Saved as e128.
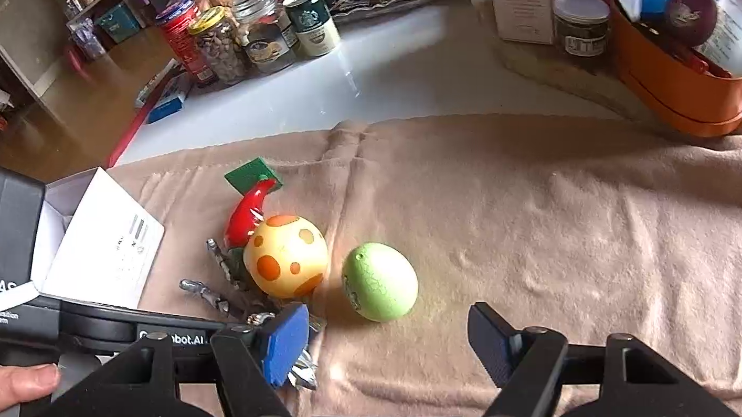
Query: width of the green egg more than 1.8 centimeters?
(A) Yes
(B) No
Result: A
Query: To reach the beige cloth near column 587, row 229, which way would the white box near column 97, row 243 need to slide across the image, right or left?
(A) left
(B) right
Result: B
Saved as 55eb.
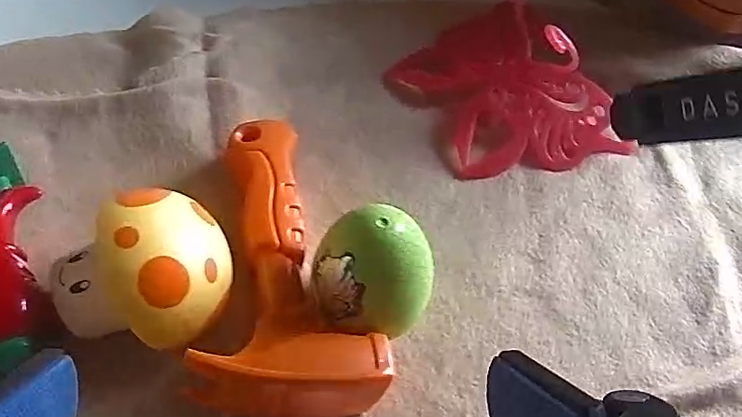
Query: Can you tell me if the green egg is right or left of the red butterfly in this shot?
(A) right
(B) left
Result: B
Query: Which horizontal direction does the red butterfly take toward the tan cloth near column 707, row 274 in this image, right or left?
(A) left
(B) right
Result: B
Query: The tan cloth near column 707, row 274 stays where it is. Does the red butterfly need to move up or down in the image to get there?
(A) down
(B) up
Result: A
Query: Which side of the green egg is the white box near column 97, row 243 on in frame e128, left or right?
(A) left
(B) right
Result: A
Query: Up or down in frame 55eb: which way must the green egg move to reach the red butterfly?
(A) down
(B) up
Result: B
